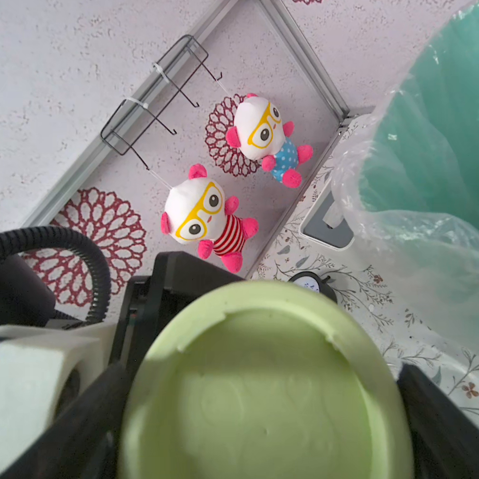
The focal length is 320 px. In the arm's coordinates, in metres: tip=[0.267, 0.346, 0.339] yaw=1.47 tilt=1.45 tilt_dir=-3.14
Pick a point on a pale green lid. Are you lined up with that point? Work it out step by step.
Pale green lid: at (264, 405)
Spot straight below the gripper: (264, 385)
Gap right in the picture ≈ 0.004 m
Gap up in the picture ≈ -0.009 m
Picture right, in the arm's axes = (cos(yaw), sin(yaw)) = (cos(1.47), sin(1.47)) = (0.101, 0.995)
Picture up, in the arm's axes = (-sin(yaw), cos(yaw)) = (-0.995, 0.101)
Move = gap right · picture right + gap up · picture up = 0.004 · (0.101, 0.995) + (-0.009) · (-0.995, 0.101) = (0.009, 0.003) m
Target = tip + move = (0.267, 0.346) + (0.009, 0.003) = (0.276, 0.349) m
Length of the move = √(0.009² + 0.003²) = 0.009 m
Lined up (within 0.02 m)? 0.009 < 0.02, so yes
